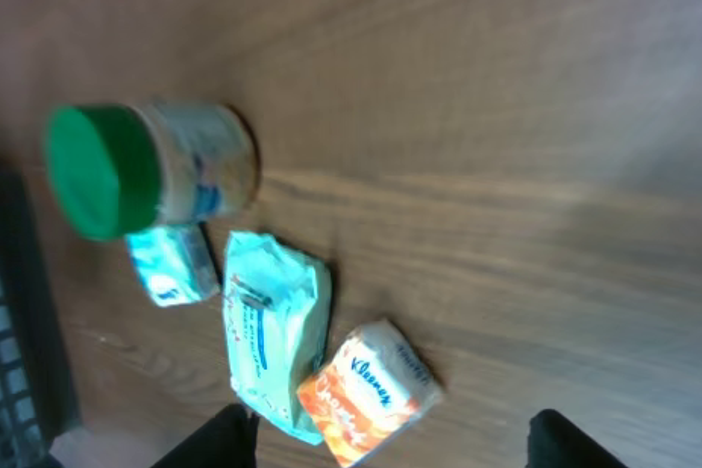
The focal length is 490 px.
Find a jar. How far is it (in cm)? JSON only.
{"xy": [152, 162], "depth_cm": 23.2}
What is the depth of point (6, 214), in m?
0.494
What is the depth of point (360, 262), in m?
0.260
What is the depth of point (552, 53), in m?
0.179
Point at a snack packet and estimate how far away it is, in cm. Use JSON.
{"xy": [276, 279], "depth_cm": 27.1}
